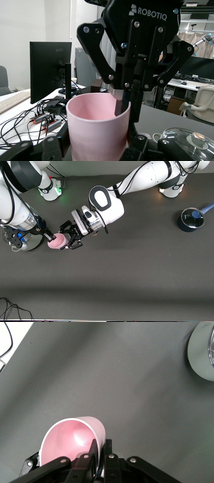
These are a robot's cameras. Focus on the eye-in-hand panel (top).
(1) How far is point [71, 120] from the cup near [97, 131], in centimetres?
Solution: 2.4
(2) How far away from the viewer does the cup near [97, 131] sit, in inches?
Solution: 4.0
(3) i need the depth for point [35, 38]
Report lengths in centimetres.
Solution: 224.4
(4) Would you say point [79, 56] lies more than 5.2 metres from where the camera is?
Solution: nope
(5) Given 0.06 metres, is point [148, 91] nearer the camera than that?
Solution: nope
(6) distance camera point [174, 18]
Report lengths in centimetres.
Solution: 13.2
